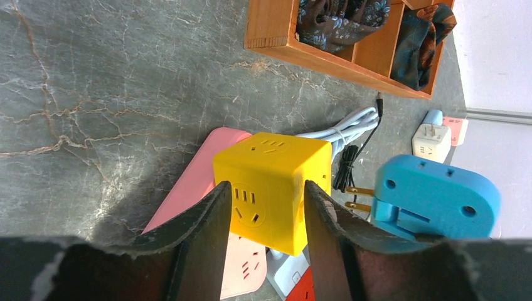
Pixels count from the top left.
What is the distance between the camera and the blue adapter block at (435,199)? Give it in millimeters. Roughly 131mm.
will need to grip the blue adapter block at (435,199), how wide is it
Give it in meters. roughly 0.037m
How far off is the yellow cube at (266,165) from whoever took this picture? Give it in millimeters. It's 155mm away.
